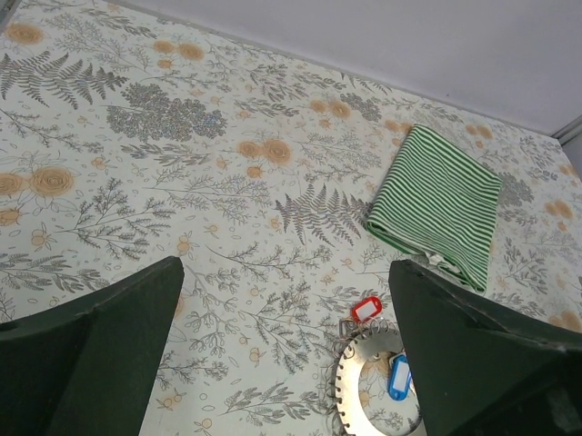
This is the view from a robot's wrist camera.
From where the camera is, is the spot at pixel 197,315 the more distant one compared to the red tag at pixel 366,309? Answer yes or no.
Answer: No.
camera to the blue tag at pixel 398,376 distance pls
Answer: 0.398 m.
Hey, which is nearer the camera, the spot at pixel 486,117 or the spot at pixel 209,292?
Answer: The spot at pixel 209,292.
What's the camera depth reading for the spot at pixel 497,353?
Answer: 0.074 m.
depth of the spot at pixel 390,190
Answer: 0.539 m.
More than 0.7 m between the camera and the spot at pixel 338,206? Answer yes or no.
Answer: No.
